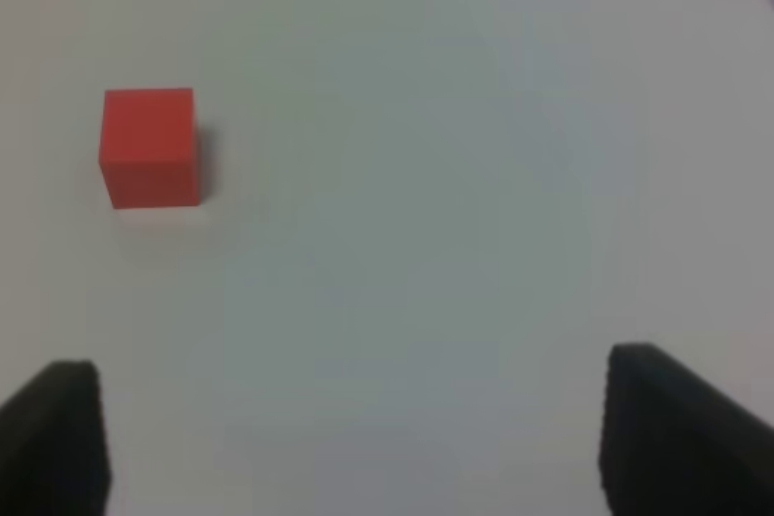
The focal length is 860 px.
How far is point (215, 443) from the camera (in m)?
0.341
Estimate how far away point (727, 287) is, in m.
0.382
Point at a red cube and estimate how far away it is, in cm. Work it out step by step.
Location: (148, 149)
Edge pixels: (145, 89), (150, 206)
Size in pixels = sqrt((150 - 145)^2 + (206 - 89)^2) = 117 px
Physical size ≈ 5.5 cm
Distance from the camera = focal length * physical size / size in pixels = 860 * 5.5 / 117 = 40.4 cm
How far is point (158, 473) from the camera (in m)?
0.334
